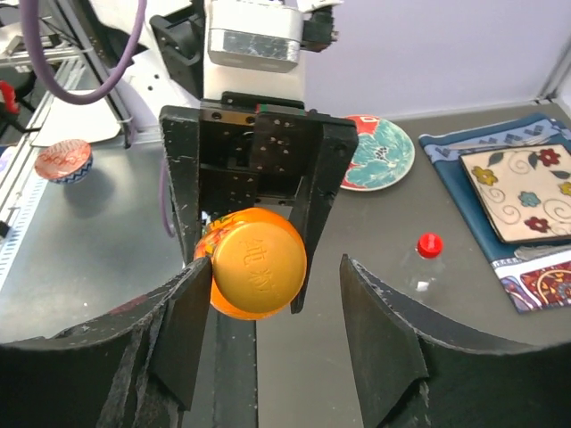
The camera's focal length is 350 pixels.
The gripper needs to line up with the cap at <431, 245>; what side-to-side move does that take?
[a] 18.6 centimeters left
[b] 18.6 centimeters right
b
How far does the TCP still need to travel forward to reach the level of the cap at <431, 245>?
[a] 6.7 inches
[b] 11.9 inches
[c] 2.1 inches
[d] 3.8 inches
a
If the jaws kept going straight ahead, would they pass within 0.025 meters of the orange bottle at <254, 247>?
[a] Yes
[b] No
a
